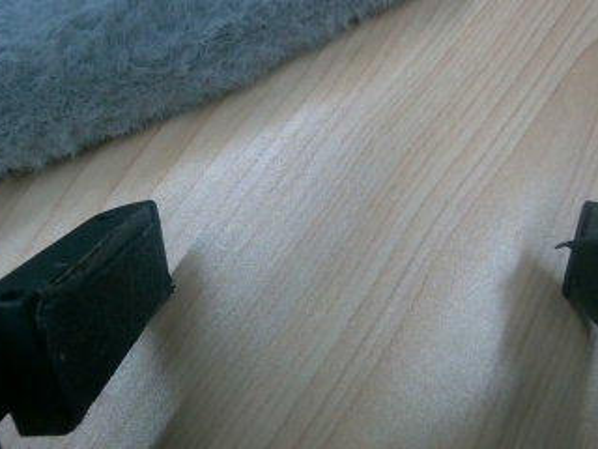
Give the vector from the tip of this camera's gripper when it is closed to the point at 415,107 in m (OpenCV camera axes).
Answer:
(0.013, -0.036, 0.005)

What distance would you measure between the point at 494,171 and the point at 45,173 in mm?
121

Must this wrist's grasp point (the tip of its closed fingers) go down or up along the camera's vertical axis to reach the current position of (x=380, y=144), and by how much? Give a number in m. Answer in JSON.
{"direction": "up", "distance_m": 0.024}

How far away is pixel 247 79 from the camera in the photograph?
4.69 inches

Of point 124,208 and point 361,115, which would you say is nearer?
point 124,208

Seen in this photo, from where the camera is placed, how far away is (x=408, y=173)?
10.7 centimetres

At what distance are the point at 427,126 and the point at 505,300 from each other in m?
0.052

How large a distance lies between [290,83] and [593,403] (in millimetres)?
112

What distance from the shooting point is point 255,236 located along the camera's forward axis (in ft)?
0.341

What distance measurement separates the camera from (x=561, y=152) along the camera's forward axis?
106 millimetres

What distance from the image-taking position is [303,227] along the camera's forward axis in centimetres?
10.4

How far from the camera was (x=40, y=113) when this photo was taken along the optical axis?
98 mm

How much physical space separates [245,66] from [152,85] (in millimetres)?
26

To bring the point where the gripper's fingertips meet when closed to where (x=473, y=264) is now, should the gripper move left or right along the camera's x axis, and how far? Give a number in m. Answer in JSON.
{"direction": "right", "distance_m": 0.022}

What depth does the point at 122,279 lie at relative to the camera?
0.239 feet

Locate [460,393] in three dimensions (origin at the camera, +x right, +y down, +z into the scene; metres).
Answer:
(0.036, 0.037, 0.086)

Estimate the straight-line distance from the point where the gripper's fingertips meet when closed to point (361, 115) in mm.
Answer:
34

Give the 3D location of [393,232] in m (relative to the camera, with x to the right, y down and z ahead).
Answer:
(0.024, 0.002, 0.102)

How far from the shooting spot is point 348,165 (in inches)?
4.31

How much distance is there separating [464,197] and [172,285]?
7.7cm

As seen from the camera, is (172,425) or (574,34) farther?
(574,34)

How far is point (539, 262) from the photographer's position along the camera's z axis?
0.096 meters

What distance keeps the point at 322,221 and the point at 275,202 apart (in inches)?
0.52

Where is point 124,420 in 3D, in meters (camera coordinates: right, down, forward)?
(-0.037, 0.042, 0.090)
